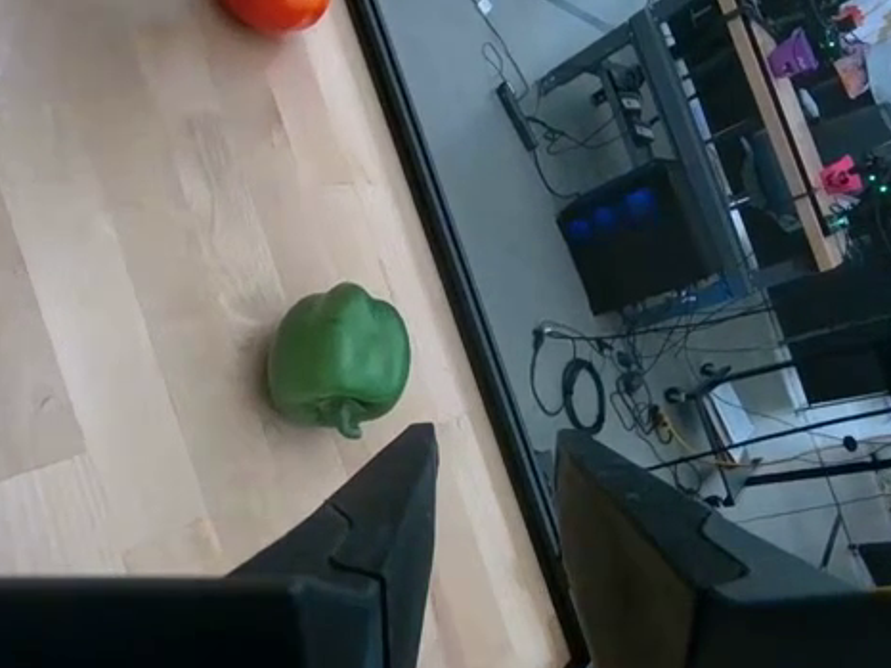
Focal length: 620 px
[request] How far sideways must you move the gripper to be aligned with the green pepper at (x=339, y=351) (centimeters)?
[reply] Left 6.9 centimetres.
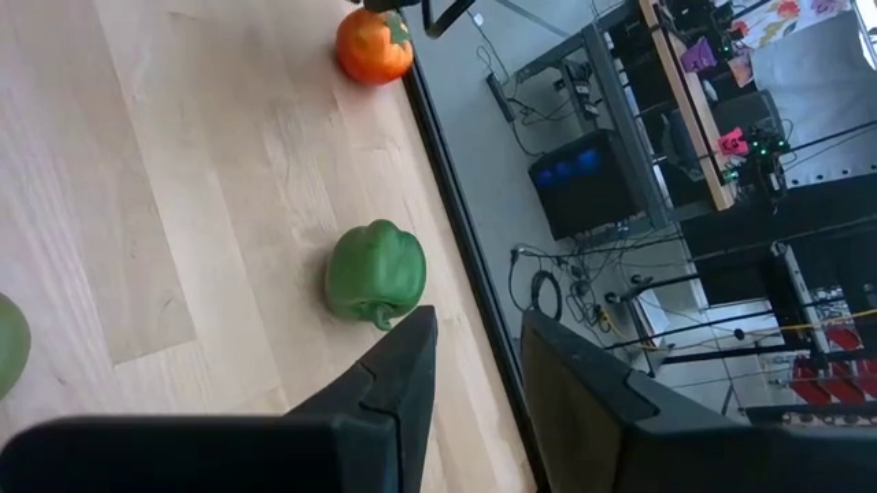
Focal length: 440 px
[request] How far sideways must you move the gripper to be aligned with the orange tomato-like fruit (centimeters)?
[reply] Left 8.1 centimetres.
